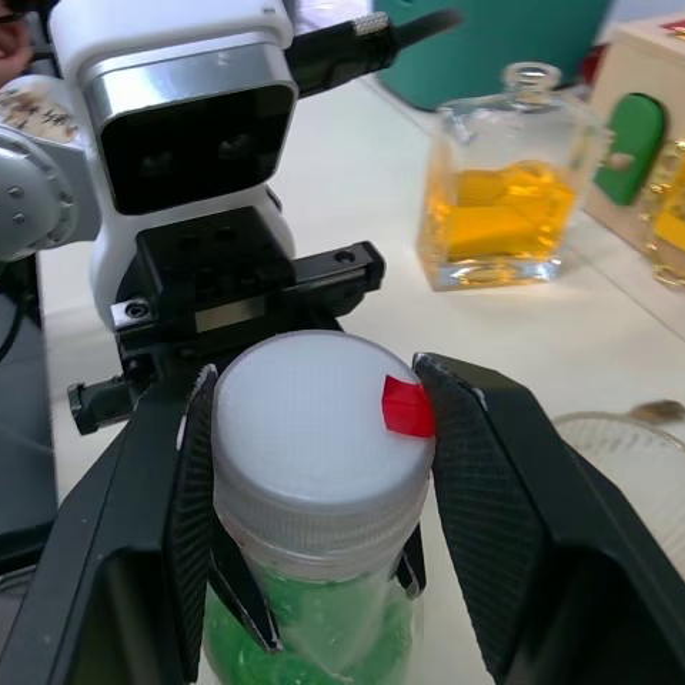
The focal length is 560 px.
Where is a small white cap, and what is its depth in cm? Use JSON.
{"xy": [318, 491], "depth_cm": 8.1}
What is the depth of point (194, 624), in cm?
7.0
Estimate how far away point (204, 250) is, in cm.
14.2
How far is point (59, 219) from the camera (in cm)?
22.8
